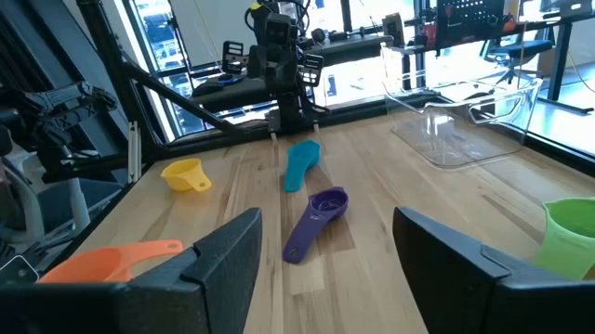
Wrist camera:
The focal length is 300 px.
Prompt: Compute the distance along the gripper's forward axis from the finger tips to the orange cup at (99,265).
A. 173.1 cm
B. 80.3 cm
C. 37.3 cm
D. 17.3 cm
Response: D

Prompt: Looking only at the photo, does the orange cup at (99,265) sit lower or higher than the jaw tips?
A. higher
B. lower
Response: B

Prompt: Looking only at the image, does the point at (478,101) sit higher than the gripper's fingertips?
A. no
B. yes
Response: B

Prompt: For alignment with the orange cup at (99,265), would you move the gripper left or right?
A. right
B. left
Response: B

